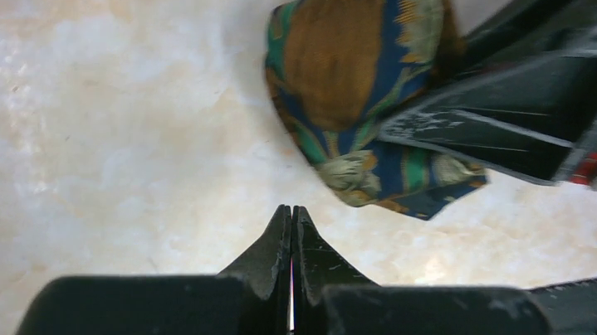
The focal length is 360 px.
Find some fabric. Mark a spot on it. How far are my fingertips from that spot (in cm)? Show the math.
Where the fingertips would meet: at (291, 211), depth ≈ 14.9 cm
Fabric: at (367, 45), depth ≈ 13.1 cm
Forward = object depth − fingertip depth = 13.1 − 14.9 = -1.8 cm
Right of the fingertips ≈ 2.8 cm
Down from the fingertips ≈ -6.3 cm
Straight-line distance = √(forward² + right² + down²) = √((-1.8)² + 2.8² + (-6.3)²) = 7.1 cm
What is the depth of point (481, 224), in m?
0.258
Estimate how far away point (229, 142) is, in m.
0.190
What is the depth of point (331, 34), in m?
0.133
